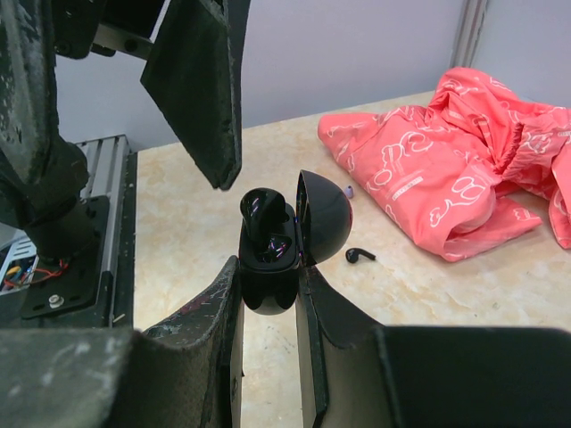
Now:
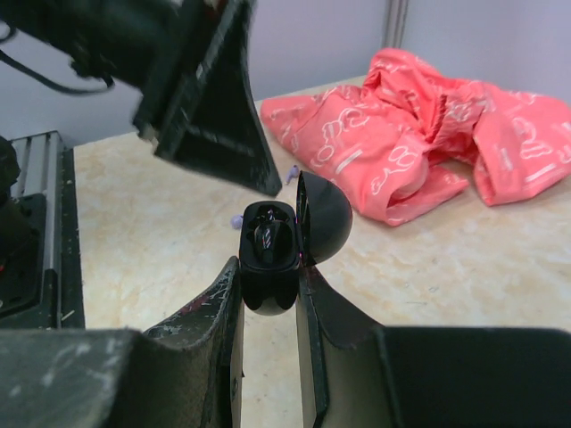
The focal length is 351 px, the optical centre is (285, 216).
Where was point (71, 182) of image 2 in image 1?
[133, 186]
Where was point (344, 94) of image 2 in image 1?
[408, 115]
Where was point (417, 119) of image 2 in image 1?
[487, 145]
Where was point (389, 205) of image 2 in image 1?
[448, 239]
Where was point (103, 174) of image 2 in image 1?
[163, 180]
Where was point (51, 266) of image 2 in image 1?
[108, 268]
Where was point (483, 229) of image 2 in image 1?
[555, 275]
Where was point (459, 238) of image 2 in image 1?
[525, 282]
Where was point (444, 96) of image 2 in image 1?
[521, 125]
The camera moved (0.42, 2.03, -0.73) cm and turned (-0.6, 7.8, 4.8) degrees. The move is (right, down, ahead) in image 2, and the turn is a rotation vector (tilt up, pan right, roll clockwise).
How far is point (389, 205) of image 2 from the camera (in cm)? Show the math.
Match in image 1: (448, 239)
Lens distortion: small
Without the rotation = (448, 239) rotated by (0.6, -7.8, -4.8) degrees = (394, 223)
Parallax in y = 223 − 205 = 18 px
Pixels from centre = 223 − 216 = 7 px
Depth = (focal length × move down − pixels from centre × move ahead) / parallax = (351 × 2.03 − 7 × (-0.73)) / 18 = (712.53 − (-5.11)) / 18 = 717.64 / 18 = 39.9 cm
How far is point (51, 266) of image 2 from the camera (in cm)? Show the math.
Match in image 1: (108, 268)
Lens distortion: small
Without the rotation = (108, 268) rotated by (0.6, -7.8, -4.8) degrees = (49, 286)
Parallax in y = 286 − 266 = 20 px
Pixels from centre = 286 − 216 = 70 px
Depth = (focal length × move down − pixels from centre × move ahead) / parallax = (351 × 2.03 − 70 × (-0.73)) / 20 = (712.53 − (-51.1)) / 20 = 763.63 / 20 = 38.2 cm
